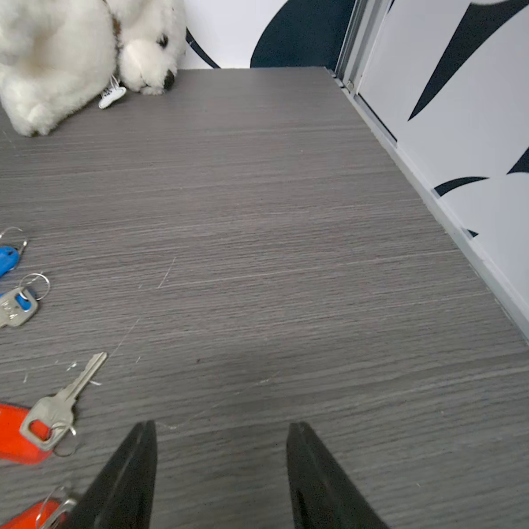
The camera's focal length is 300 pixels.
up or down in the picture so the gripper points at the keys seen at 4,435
down
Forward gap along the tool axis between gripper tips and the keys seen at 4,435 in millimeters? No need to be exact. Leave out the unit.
38
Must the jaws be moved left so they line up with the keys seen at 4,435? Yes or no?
Yes.
